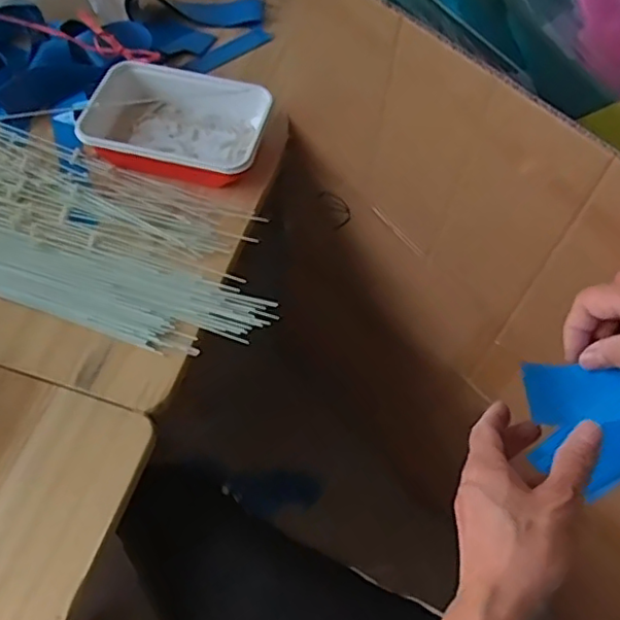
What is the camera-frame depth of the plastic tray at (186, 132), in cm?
60.3
